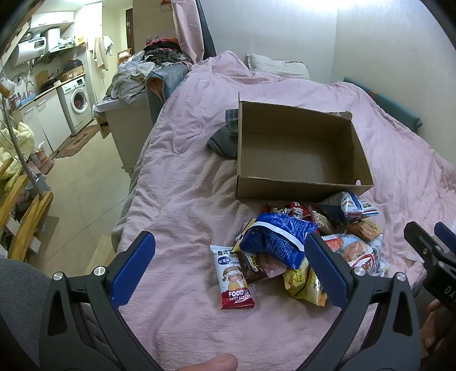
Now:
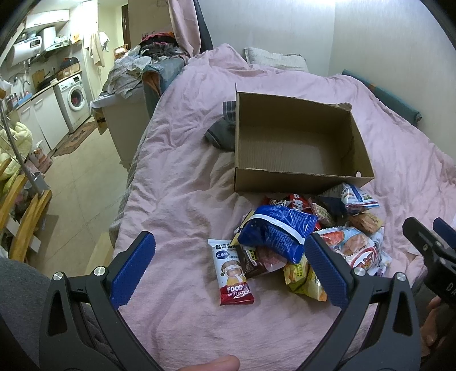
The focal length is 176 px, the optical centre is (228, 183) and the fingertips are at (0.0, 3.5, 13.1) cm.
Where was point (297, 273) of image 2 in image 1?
[296, 278]
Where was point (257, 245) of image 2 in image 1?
[258, 251]
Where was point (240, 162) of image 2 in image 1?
[242, 171]
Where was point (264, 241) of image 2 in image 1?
[264, 248]
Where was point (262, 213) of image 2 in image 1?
[263, 220]
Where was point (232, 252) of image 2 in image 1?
[234, 258]
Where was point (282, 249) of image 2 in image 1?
[282, 255]
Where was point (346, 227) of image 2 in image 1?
[345, 234]
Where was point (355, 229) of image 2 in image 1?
[354, 236]
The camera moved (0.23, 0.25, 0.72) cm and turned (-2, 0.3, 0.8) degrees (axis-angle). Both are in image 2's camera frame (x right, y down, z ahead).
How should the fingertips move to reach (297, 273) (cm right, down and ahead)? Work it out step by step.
Match in image 1: (296, 278)
Lens distortion: too large to triangulate
Estimated depth ≈ 17.5 cm
Right of the camera ≈ 8.0 cm
Down from the camera ≈ 10.5 cm
Offset = (right, down, depth) - fingertips = (8.0, 10.5, 17.5) - (0.0, 3.5, 13.1) = (8.0, 7.0, 4.4) cm
Is that point where the fingertips would close? no
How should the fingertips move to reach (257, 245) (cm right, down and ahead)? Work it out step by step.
Match in image 1: (258, 251)
Lens distortion: small
With the camera's turn undone = (258, 251) rotated by (2, -0.3, -0.8) degrees = (258, 244)
Parallax in x = 258 - 257 = 1 px, too small to triangulate
Estimated depth ≈ 21.8 cm
Right of the camera ≈ 3.7 cm
Down from the camera ≈ 8.1 cm
Offset = (right, down, depth) - fingertips = (3.7, 8.1, 21.8) - (0.0, 3.5, 13.1) = (3.7, 4.6, 8.7) cm
Is that point where the fingertips would close? no
